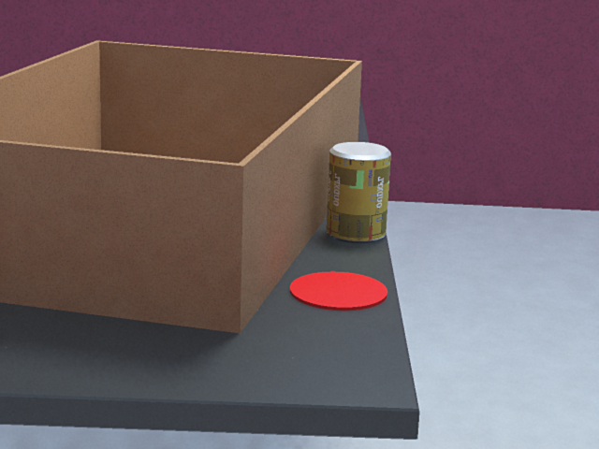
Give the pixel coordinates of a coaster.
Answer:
(338, 291)

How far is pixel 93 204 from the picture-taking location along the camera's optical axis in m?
1.144

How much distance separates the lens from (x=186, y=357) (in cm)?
109.0

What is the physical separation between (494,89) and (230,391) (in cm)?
323.2

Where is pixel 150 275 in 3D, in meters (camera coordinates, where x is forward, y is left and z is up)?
(1.152, 0.147, -0.050)

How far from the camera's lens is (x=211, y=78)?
5.590ft

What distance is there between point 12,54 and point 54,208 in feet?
10.348

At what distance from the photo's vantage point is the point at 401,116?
4.155 m

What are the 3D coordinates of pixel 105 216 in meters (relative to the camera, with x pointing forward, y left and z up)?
(1.145, 0.190, 0.008)

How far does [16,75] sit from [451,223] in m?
2.703

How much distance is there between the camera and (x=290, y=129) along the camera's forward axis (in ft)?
4.156

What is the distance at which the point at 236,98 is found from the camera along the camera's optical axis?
1.704 meters

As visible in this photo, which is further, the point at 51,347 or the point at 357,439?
the point at 357,439

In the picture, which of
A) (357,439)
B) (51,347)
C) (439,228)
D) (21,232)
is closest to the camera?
(51,347)

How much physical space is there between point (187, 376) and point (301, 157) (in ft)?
1.213

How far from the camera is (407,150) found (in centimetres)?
419.2

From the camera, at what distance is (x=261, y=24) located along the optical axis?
4.080m

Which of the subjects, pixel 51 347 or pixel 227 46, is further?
pixel 227 46
